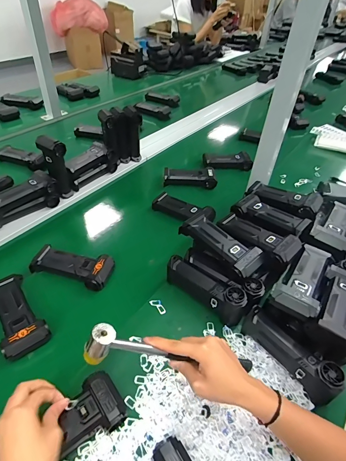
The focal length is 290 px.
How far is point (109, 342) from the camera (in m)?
0.371
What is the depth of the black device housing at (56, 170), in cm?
71.4
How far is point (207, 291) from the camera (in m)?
0.501
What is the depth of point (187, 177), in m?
0.821
